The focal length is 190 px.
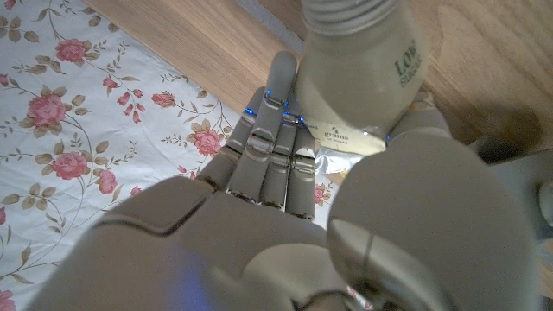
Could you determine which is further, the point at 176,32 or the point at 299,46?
the point at 176,32

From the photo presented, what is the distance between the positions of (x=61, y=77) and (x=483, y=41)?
23.31 inches

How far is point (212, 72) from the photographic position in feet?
1.14

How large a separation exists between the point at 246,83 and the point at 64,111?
0.34 metres

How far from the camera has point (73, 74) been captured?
0.36 metres

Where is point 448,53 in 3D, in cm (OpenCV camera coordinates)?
(14.1, -7.9, 15.4)

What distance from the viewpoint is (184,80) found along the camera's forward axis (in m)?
0.42

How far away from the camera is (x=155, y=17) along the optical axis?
0.977 ft

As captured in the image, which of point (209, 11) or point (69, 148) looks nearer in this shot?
point (209, 11)

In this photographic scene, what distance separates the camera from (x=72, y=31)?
14.68 inches

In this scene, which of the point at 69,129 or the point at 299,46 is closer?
the point at 299,46

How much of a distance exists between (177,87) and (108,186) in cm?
22.2

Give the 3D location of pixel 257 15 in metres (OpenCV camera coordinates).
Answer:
(-0.017, -0.148, 0.212)

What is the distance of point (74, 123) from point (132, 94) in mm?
108

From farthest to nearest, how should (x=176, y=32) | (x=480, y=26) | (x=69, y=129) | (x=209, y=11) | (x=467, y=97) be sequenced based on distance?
(x=69, y=129), (x=176, y=32), (x=209, y=11), (x=467, y=97), (x=480, y=26)

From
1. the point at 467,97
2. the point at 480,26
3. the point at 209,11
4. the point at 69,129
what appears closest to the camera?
the point at 480,26

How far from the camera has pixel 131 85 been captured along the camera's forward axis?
390mm

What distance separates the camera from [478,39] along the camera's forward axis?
0.452 ft

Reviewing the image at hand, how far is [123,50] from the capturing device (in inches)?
15.51

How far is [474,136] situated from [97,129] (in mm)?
569

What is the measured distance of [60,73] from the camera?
0.36 m

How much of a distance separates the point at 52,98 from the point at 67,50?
9.1cm

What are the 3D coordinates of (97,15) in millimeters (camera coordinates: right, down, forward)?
(-358, -273, 389)
